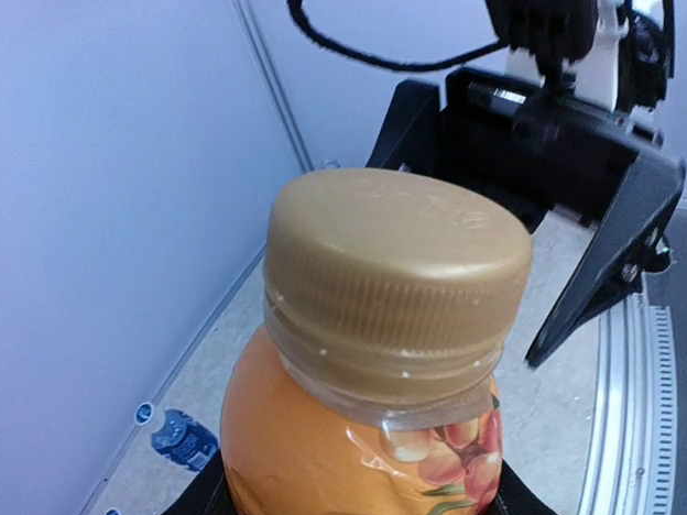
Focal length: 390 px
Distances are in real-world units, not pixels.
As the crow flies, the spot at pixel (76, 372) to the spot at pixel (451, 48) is 91.3 cm.
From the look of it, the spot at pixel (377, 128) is 88.9 cm from the camera.
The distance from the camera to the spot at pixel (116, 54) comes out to 53.6 cm.
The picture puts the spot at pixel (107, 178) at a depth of 56.9 cm.
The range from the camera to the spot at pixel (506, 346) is 54.1 cm.
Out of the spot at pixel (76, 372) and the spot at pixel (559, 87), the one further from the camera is the spot at pixel (76, 372).
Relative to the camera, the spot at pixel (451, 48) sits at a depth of 67.2 cm.
